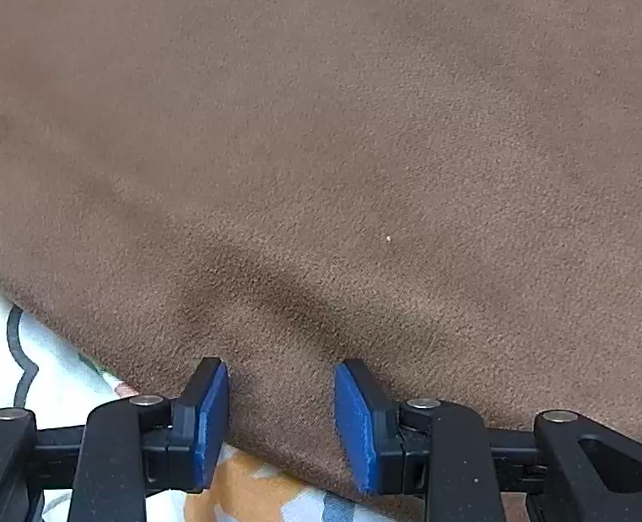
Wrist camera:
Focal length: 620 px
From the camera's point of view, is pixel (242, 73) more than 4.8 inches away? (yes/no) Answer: yes
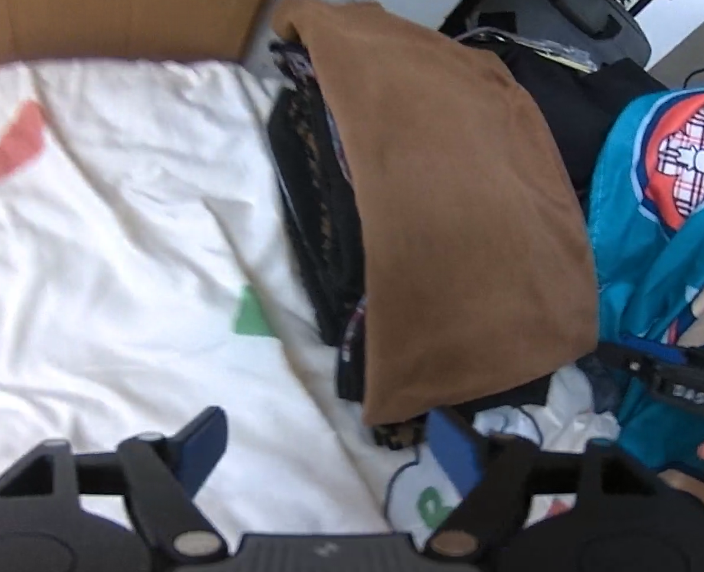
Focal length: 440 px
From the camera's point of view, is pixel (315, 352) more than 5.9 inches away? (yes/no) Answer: yes
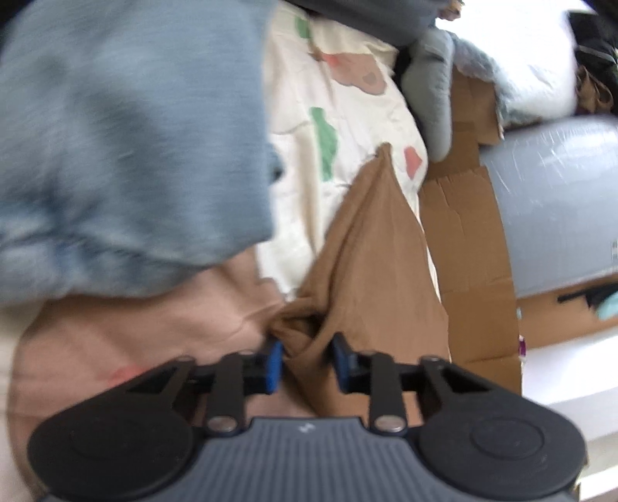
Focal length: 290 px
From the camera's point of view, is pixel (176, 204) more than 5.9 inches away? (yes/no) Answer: no
